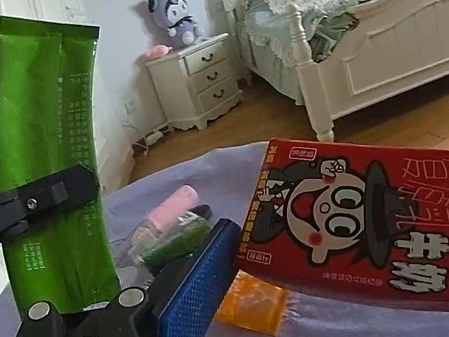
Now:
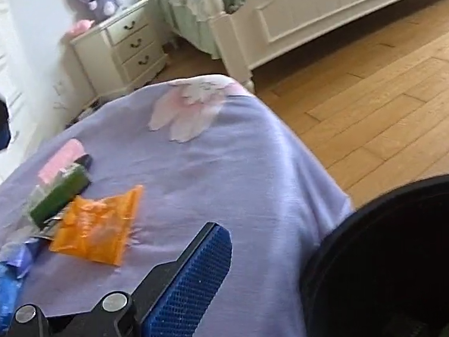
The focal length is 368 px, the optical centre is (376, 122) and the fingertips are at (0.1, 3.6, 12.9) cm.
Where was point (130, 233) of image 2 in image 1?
[287, 305]
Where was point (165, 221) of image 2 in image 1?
[327, 298]
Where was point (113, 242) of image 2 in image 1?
[269, 312]
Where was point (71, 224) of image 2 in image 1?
[229, 294]
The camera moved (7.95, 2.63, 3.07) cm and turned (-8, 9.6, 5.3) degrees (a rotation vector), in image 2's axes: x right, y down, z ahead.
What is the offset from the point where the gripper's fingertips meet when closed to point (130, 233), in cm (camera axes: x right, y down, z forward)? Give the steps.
Match in image 1: (287, 305)
Lens distortion: too large to triangulate
Estimated depth ≈ 20.8 cm
Right of the camera ≈ -17.4 cm
Down from the camera ≈ 7.8 cm
From the fingertips = (right, down, depth) − fingertips = (-17.4, 7.8, 20.8) − (0.1, 3.6, 12.9) = (-17.5, 4.2, 7.9) cm
Between the fingers? no
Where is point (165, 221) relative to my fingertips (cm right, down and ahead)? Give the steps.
Match in image 1: (327, 298)
Lens distortion: too large to triangulate
Estimated depth ≈ 21.3 cm
Right of the camera ≈ -14.3 cm
Down from the camera ≈ 6.7 cm
From the fingertips = (right, down, depth) − fingertips = (-14.3, 6.7, 21.3) − (0.1, 3.6, 12.9) = (-14.4, 3.1, 8.4) cm
Between the fingers? no
